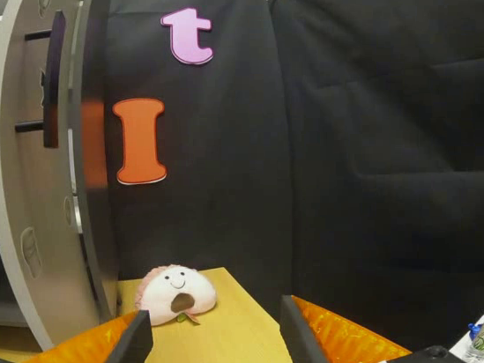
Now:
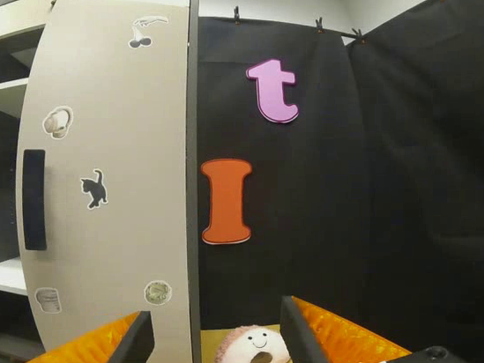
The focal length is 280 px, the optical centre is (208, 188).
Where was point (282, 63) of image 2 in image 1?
[198, 12]
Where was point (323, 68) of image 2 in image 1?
[241, 16]
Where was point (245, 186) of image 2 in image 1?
[158, 124]
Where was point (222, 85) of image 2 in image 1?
[136, 31]
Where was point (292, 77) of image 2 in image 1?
[207, 24]
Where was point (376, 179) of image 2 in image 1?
[294, 120]
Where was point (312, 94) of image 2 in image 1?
[228, 39]
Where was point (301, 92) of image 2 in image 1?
[217, 37]
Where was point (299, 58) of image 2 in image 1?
[217, 8]
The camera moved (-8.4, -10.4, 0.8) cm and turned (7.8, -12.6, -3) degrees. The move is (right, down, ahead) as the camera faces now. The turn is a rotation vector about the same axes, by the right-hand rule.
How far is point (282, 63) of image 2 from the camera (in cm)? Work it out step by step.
Same point in image 1: (198, 12)
Lens distortion: too large to triangulate
Depth by eye ~ 100.0 cm
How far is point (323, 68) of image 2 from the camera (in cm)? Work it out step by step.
Same point in image 1: (241, 16)
Lens distortion: too large to triangulate
Depth by eye ~ 101.6 cm
